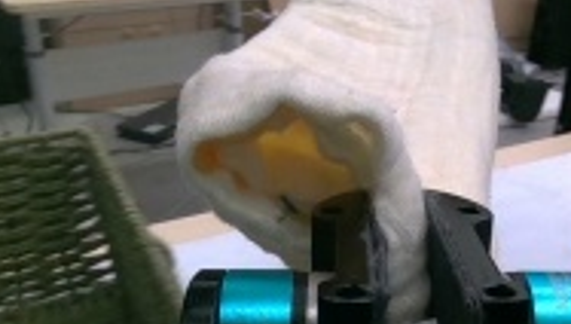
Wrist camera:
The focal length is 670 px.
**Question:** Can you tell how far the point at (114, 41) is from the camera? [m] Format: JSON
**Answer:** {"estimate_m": 1.985}

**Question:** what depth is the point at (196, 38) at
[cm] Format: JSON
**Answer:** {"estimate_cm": 208.5}

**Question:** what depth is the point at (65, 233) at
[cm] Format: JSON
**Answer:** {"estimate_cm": 42.6}

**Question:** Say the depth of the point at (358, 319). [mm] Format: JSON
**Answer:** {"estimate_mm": 78}

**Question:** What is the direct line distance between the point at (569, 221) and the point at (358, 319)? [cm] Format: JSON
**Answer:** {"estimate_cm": 52.8}

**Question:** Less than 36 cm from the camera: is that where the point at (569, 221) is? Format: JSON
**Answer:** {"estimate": false}

